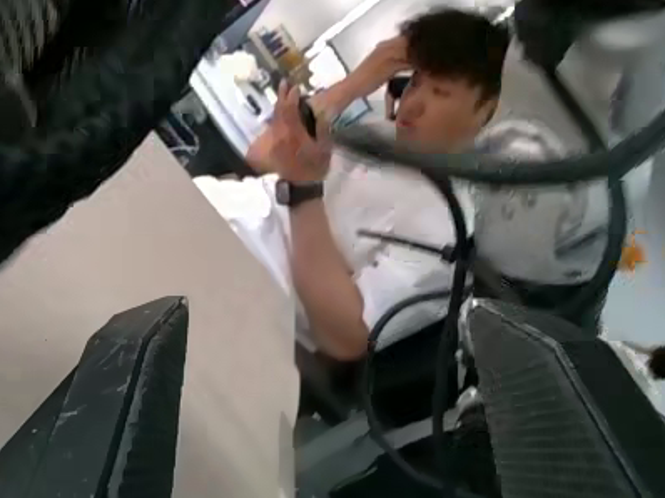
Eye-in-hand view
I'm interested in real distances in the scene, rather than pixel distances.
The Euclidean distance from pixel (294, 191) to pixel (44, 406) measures 0.920 m.
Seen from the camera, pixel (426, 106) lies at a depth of 0.988 m.
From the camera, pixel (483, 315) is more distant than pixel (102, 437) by 0.043 m.
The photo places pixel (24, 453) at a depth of 0.062 m.
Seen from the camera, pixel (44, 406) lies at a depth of 0.068 m.
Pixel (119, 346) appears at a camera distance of 0.076 m.
